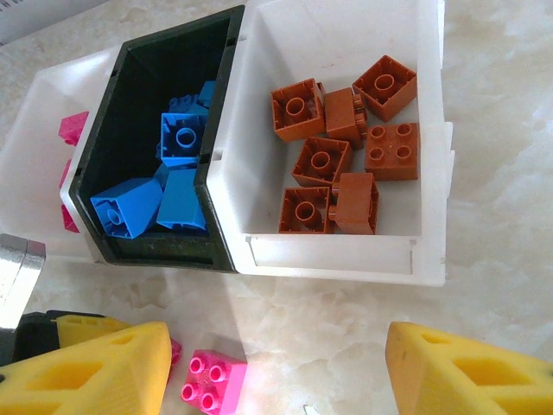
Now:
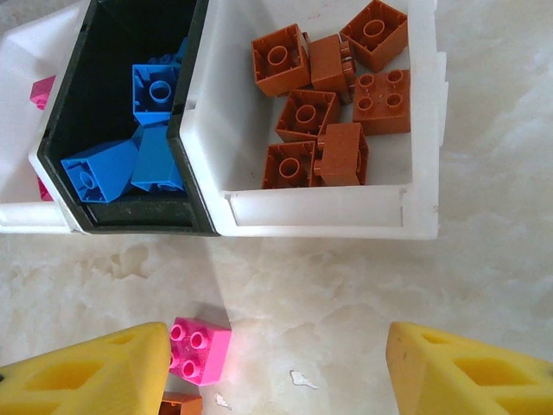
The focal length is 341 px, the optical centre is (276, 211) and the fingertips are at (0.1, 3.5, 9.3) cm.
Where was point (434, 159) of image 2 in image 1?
[441, 212]
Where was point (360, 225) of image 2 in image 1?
[372, 270]
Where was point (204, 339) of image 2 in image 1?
[222, 373]
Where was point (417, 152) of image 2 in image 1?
[426, 205]
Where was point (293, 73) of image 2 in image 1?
[310, 124]
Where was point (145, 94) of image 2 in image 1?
[172, 140]
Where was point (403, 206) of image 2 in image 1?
[413, 255]
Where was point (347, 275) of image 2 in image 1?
[359, 314]
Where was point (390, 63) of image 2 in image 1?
[400, 114]
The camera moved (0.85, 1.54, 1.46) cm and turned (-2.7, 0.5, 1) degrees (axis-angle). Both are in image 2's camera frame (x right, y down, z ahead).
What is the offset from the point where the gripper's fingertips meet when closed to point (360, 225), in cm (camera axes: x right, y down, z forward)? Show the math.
In image 1: (372, 270)
Lens distortion: small
Corrected for the turn = (372, 270) rotated by (2.7, -0.5, -1) degrees = (369, 252)
Parallax in y = 252 - 225 = 27 px
Pixels from centre = 252 - 211 = 41 px
Depth = (focal length * move down - pixels from centre * move ahead) / parallax = (341 * 1.54 - 41 * 1.46) / 27 = (525.14 - 59.86) / 27 = 465.28 / 27 = 17.2 cm
Right of the camera = (x - centre x) * depth / focal length = (360 - 276) * 17.2 / 341 = 4.2 cm
Down from the camera = (y - centre y) * depth / focal length = (225 - 211) * 17.2 / 341 = 0.7 cm
Offset = (right, down, depth) - fingertips = (4.2, 0.7, 17.2) - (0.1, 3.5, 9.3) = (4.1, -2.8, 7.9) cm
Between the fingers? no
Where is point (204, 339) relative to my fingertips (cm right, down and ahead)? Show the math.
In image 1: (222, 373)
Lens distortion: small
Corrected for the turn = (222, 373) rotated by (2.7, -0.5, -1) degrees = (223, 355)
Parallax in x = 223 - 204 = 19 px
Pixels from centre = 223 - 276 = -53 px
Depth = (focal length * move right - pixels from centre * move ahead) / parallax = (341 * 0.85 - (-53) * 1.46) / 19 = (289.85 - (-77.38)) / 19 = 367.23 / 19 = 19.3 cm
Right of the camera = (x - centre x) * depth / focal length = (204 - 276) * 19.3 / 341 = -4.1 cm
Down from the camera = (y - centre y) * depth / focal length = (339 - 211) * 19.3 / 341 = 7.2 cm
Offset = (right, down, depth) - fingertips = (-4.1, 7.2, 19.3) - (0.1, 3.5, 9.3) = (-4.2, 3.7, 10.0) cm
Between the fingers? no
